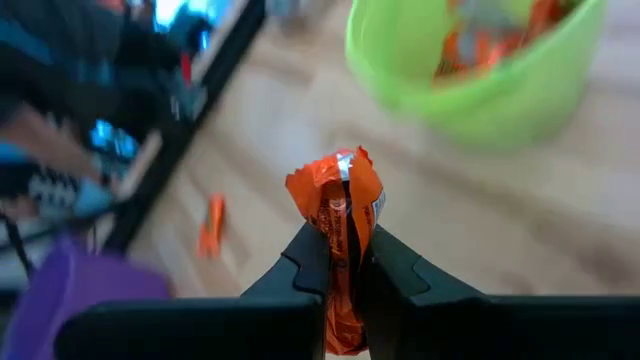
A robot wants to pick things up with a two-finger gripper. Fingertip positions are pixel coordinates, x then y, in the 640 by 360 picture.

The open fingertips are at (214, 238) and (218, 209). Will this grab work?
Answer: No

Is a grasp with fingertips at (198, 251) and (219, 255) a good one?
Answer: No

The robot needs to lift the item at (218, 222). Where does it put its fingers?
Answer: [[202, 218], [233, 230]]

